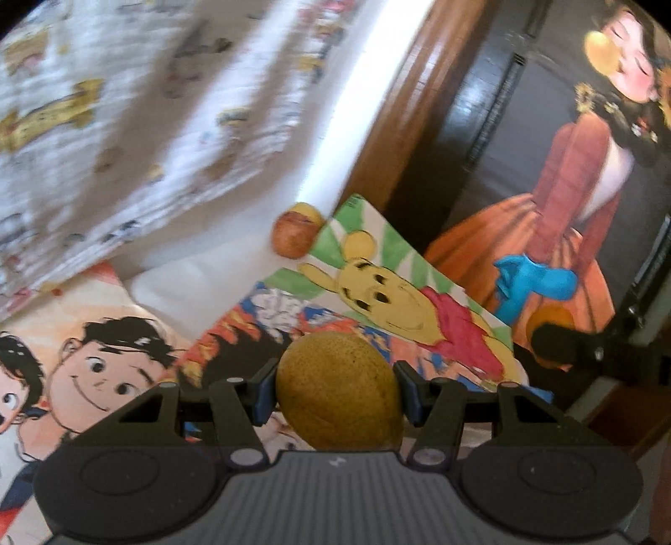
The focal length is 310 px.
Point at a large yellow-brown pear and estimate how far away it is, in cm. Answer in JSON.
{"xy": [338, 387], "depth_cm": 11.4}
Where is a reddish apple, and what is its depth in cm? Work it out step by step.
Position in the image: (291, 237)
Edges: (274, 226), (312, 244)
Span in the image = sqrt((312 - 274)**2 + (244 - 226)**2) = 42 px
Physical span ~ 5.8 cm
Distance = focal length * physical span / span in the image = 310 * 5.8 / 42 = 42.8 cm
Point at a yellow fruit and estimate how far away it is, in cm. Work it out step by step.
Position in the image: (305, 208)
Edges: (294, 205), (324, 220)
Span in the image = sqrt((324 - 294)**2 + (220 - 205)**2) = 34 px
Physical span ~ 5.3 cm
Distance = focal length * physical span / span in the image = 310 * 5.3 / 34 = 48.3 cm
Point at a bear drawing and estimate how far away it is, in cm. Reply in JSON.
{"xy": [402, 293], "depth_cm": 47.0}
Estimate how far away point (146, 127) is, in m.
0.17
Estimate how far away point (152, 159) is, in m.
0.20
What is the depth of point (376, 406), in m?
0.11
